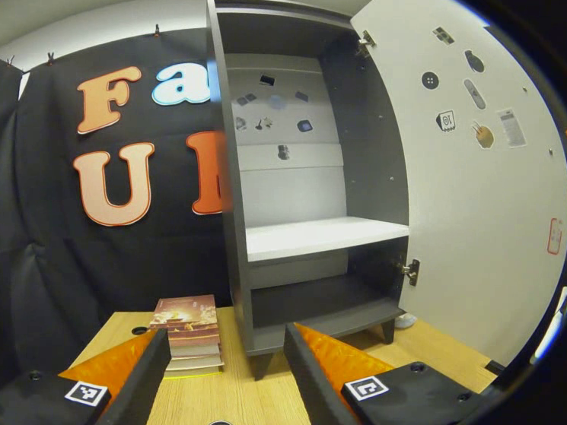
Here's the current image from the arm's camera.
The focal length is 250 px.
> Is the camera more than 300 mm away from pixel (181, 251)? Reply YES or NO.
YES
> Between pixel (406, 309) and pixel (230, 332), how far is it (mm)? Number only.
489
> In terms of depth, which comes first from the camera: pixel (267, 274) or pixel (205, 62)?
pixel (267, 274)
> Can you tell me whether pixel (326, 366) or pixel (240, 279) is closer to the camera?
pixel (326, 366)
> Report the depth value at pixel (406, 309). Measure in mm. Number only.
454
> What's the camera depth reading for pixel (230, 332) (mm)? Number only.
632
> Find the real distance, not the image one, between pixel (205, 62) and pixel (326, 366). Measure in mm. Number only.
1081
